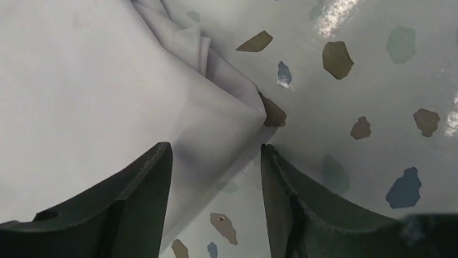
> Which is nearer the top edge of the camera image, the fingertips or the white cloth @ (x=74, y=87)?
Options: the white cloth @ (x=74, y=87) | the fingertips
the white cloth @ (x=74, y=87)
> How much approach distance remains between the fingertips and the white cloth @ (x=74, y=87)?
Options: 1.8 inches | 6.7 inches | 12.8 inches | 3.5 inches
1.8 inches
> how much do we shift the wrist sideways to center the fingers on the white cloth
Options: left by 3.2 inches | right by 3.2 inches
left by 3.2 inches
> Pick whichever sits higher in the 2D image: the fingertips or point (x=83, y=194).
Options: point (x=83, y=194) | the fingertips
the fingertips
